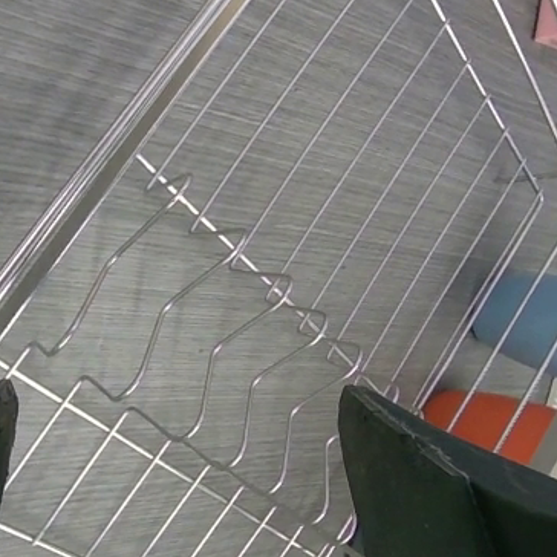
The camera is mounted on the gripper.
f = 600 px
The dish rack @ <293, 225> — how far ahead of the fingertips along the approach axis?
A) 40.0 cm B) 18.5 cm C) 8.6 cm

B

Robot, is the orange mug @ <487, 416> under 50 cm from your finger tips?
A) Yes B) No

A

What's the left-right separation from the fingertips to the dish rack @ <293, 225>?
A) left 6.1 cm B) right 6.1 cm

B

